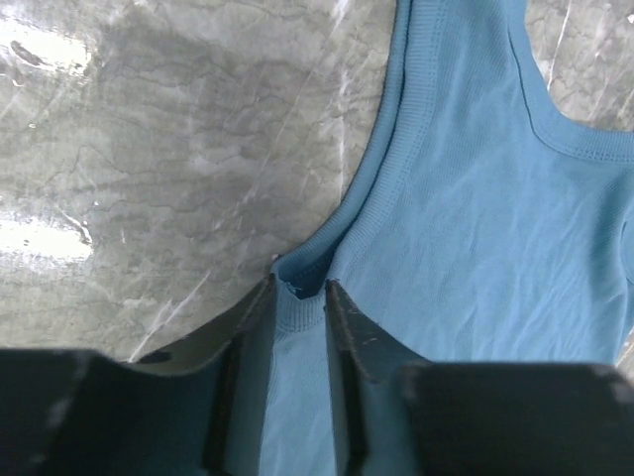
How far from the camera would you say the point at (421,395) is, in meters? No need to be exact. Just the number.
0.03
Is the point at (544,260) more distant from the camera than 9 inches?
Yes
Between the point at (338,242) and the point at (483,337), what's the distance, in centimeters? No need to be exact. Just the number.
15
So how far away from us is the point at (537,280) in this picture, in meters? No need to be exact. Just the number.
0.28
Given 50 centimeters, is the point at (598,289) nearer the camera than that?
Yes
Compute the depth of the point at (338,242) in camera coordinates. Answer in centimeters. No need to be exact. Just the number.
20
